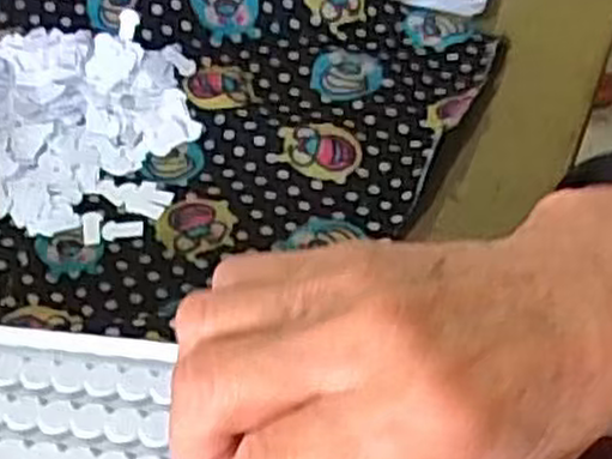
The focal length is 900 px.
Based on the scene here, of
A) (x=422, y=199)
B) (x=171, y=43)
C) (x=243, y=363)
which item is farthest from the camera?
(x=171, y=43)

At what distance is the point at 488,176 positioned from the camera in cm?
39.5

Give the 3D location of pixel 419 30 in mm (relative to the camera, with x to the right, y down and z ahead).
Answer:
(54, -95, 452)

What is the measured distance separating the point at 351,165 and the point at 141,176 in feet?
0.296

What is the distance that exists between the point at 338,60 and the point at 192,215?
0.108 metres

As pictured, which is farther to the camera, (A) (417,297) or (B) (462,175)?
(B) (462,175)

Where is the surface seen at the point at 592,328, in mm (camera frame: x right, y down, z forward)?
(72, 25, 232)

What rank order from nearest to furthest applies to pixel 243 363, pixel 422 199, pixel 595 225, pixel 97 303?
pixel 243 363, pixel 595 225, pixel 97 303, pixel 422 199

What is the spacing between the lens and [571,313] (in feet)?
0.761

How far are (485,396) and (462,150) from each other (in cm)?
20.7

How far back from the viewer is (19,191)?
1.255 ft

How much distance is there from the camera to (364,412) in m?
0.207

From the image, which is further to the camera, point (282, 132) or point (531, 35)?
point (531, 35)

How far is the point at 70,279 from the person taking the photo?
1.155 feet

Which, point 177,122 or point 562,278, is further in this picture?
point 177,122

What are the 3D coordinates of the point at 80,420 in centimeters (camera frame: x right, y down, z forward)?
(-7.4, 6.2, 28.4)

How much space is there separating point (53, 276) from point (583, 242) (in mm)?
203

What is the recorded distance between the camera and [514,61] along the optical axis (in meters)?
0.443

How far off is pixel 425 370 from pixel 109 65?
10.53 inches

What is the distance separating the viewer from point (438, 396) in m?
0.204

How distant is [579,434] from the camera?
0.229 m

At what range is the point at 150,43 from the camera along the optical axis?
16.82 inches

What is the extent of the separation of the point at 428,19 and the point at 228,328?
0.882 feet
